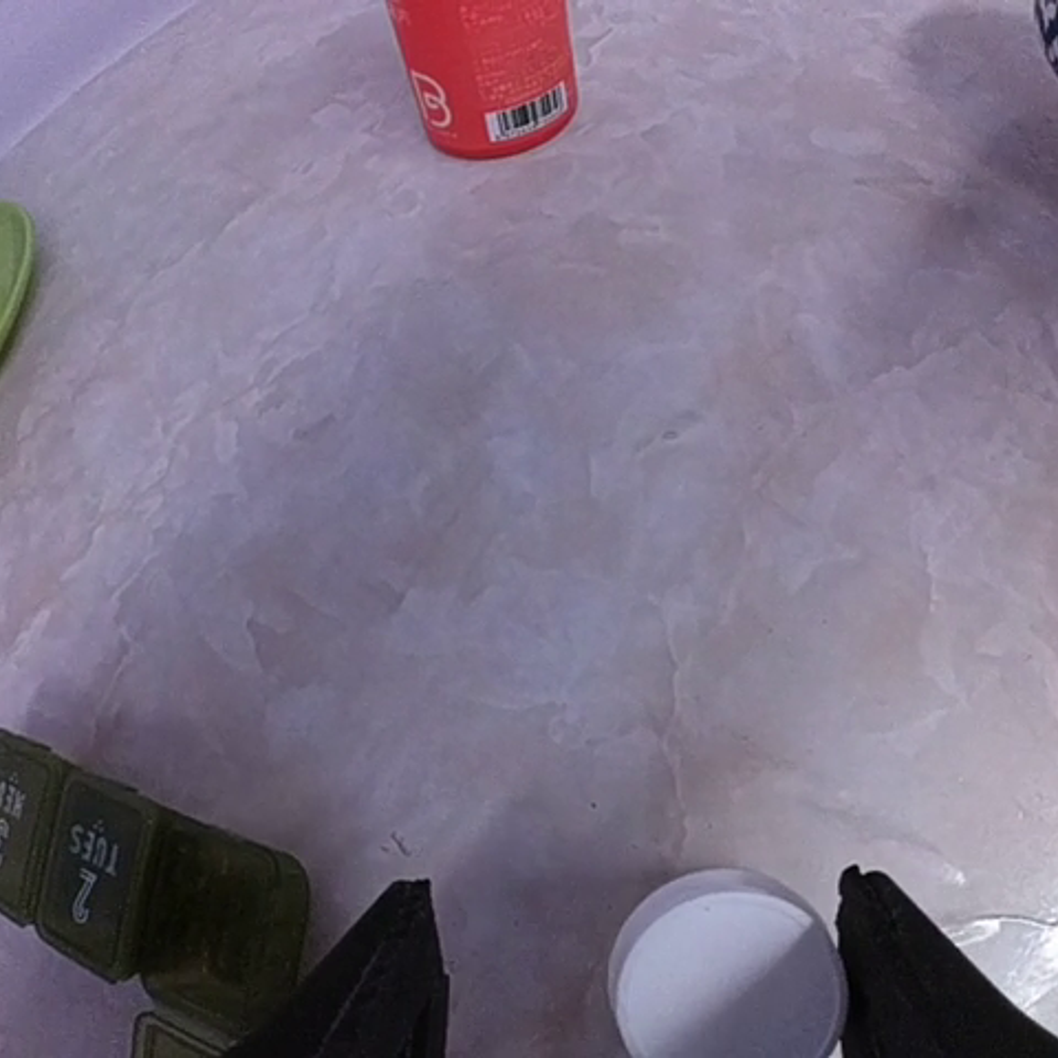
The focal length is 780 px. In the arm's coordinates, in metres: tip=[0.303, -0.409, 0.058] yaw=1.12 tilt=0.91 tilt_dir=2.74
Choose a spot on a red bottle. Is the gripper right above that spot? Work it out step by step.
Red bottle: at (490, 67)
Going straight down, the gripper lands at: (638, 914)
Error right in the picture ≈ -0.038 m
Error up in the picture ≈ 0.208 m
Picture right, in the arm's axes = (cos(yaw), sin(yaw)) = (cos(1.12), sin(1.12)) = (0.436, 0.900)
Picture up, in the arm's axes = (-sin(yaw), cos(yaw)) = (-0.900, 0.436)
Move = error right * picture right + error up * picture up = -0.038 * (0.436, 0.900) + 0.208 * (-0.900, 0.436) = (-0.204, 0.056) m
New position = tip + move = (0.303, -0.409) + (-0.204, 0.056) = (0.099, -0.353) m
Distance to move = sqrt((-0.204)^2 + 0.056^2) = 0.212 m
Lined up (within 0.02 m)? 0.212 >= 0.02, so no
